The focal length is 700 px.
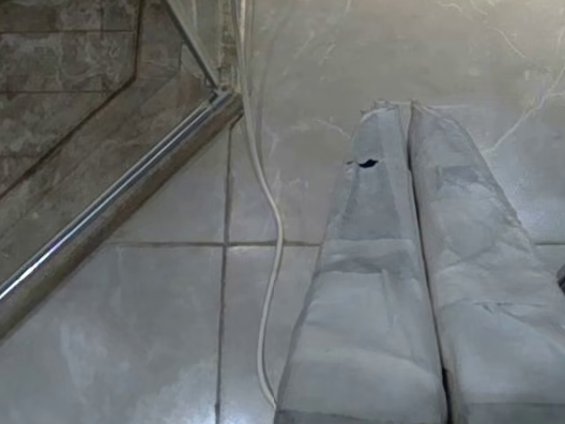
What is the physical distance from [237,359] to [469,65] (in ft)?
1.47

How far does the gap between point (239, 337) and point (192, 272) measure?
0.305 ft

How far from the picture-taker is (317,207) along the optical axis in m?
0.82

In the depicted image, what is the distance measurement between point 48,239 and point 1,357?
0.14m

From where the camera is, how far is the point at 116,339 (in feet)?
2.68

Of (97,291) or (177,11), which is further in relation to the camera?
(97,291)

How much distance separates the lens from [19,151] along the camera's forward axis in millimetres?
847

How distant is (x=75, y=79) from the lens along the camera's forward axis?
85.9cm

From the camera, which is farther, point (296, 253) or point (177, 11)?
point (296, 253)

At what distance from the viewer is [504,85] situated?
2.715 ft

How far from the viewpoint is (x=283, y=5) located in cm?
87.7

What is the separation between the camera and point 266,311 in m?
0.81

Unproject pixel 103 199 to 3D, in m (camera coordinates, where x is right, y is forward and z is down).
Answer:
(-0.202, 0.812, -0.015)

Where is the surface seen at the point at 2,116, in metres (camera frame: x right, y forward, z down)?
(-0.333, 0.856, -0.115)

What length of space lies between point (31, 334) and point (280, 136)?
36.4 centimetres

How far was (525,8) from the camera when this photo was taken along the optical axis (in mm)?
843

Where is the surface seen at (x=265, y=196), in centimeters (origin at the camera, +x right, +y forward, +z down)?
(-1.8, 83.2, -1.8)

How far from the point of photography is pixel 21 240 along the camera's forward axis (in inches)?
32.57

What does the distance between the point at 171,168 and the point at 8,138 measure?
0.20 metres

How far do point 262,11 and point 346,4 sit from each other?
4.21 inches
